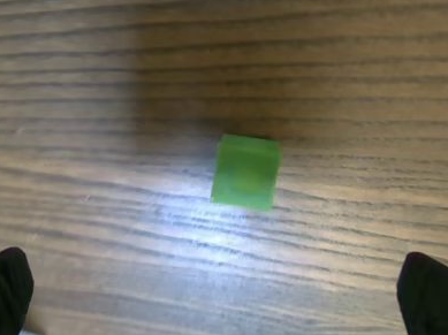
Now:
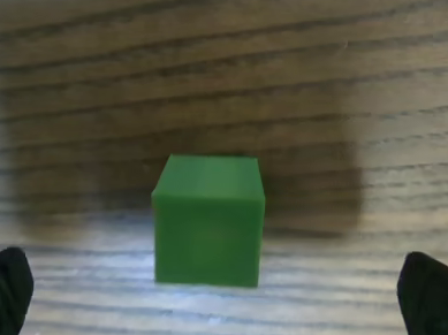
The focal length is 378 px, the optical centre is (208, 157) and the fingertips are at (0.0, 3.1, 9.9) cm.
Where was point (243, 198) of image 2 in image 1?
[269, 154]
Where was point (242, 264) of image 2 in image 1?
[263, 194]
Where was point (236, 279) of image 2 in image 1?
[259, 204]
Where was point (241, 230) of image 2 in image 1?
[264, 174]
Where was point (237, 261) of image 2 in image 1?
[261, 193]
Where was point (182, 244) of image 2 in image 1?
[230, 177]
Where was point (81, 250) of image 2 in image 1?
[155, 191]
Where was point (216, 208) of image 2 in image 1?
[253, 157]
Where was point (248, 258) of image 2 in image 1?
[267, 192]
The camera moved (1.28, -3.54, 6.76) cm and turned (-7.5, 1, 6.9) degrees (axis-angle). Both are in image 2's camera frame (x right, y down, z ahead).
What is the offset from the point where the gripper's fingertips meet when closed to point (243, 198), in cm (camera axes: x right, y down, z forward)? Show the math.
Same point in image 1: (269, 154)
Lens distortion: small
With the camera's turn undone = (269, 154) rotated by (7.5, -1, -6.9) degrees = (259, 97)
Parallax in y = 97 - 198 = -101 px
Pixels from centre = 97 - 157 = -60 px
Depth = (focal length * move down - pixels from centre * move ahead) / parallax = (378 * (-3.54) - (-60) * 6.76) / (-101) = (-1338.12 - (-405.6)) / (-101) = -932.52 / (-101) = 9.2 cm
Right of the camera = (x - centre x) * depth / focal length = (243 - 208) * 9.2 / 378 = 0.9 cm
Down from the camera = (y - centre y) * depth / focal length = (198 - 157) * 9.2 / 378 = 1.0 cm
From the fingertips = (right, down, depth) - fingertips = (0.9, 1.0, 9.2) - (0.0, 3.1, 9.9) = (0.9, -2.1, -0.7) cm
Between the fingers? no
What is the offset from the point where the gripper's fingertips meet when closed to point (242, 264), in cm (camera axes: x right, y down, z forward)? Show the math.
Same point in image 1: (263, 194)
Lens distortion: small
With the camera's turn undone = (263, 194) rotated by (7.5, -1, -6.9) degrees = (257, 138)
Parallax in y = 138 - 264 = -126 px
Pixels from centre = 138 - 157 = -19 px
Depth = (focal length * move down - pixels from centre * move ahead) / parallax = (378 * (-3.54) - (-19) * 6.76) / (-126) = (-1338.12 - (-128.44)) / (-126) = -1209.68 / (-126) = 9.6 cm
Right of the camera = (x - centre x) * depth / focal length = (242 - 208) * 9.6 / 378 = 0.9 cm
Down from the camera = (y - centre y) * depth / focal length = (264 - 157) * 9.6 / 378 = 2.7 cm
From the fingertips = (right, down, depth) - fingertips = (0.9, 2.7, 9.6) - (0.0, 3.1, 9.9) = (0.9, -0.4, -0.3) cm
Between the fingers? yes
